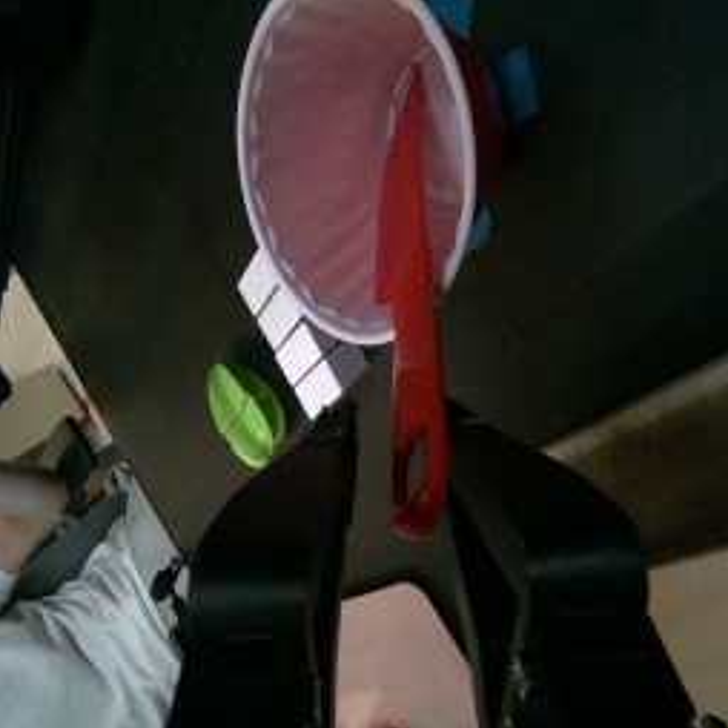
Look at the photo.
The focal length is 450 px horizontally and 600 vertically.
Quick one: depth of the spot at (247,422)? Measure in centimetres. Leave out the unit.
34.3
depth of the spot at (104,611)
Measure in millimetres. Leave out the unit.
776
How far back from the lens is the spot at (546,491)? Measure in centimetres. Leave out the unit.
8.5
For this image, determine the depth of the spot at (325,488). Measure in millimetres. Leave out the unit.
93
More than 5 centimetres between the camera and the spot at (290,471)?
Yes.
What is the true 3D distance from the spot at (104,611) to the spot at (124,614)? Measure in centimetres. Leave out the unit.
3.5
